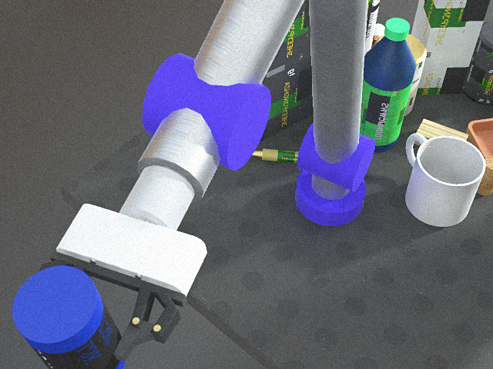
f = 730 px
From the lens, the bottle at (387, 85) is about 94 centimetres away.
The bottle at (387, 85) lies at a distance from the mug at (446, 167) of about 15 centimetres.
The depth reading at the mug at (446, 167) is 99 centimetres.
